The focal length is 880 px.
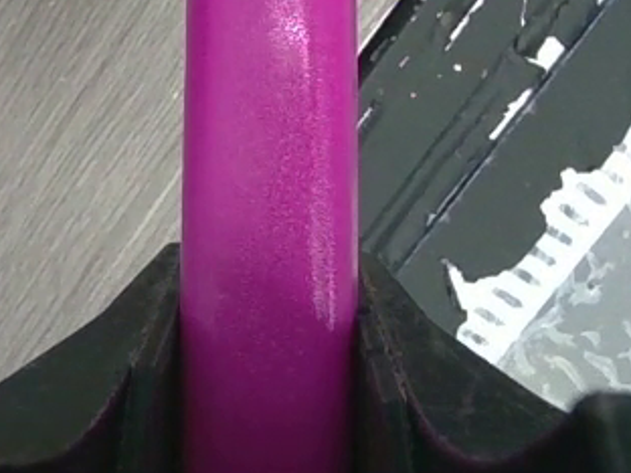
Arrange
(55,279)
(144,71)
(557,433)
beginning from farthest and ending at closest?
(55,279) > (144,71) > (557,433)

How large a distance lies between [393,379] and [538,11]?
26.7 centimetres

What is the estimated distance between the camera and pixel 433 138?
0.338m

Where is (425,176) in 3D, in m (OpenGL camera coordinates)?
(0.043, 0.024, -0.344)

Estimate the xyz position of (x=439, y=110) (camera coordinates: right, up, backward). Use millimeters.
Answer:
(47, 49, -333)

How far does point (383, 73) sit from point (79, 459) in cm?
27.5

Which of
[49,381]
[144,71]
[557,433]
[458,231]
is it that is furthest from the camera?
[458,231]

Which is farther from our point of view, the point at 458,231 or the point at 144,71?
the point at 458,231

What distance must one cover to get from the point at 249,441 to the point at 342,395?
0.041 ft

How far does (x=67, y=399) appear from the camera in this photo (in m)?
0.080

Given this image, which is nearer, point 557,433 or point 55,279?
point 557,433

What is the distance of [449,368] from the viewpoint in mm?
91

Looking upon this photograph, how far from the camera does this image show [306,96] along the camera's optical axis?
10.9cm

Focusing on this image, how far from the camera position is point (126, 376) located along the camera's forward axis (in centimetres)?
8.7

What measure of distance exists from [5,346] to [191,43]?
0.848 ft

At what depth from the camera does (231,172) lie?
0.356 feet

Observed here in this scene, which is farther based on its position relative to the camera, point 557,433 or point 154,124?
point 154,124

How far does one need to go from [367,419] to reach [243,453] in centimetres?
2.1

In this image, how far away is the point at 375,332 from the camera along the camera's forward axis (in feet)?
0.335

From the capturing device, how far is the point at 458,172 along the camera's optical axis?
34.6 cm

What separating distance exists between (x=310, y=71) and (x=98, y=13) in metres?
0.204

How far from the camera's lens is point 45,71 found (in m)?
0.296

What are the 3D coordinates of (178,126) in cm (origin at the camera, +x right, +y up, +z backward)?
(-5.0, 4.0, -31.5)
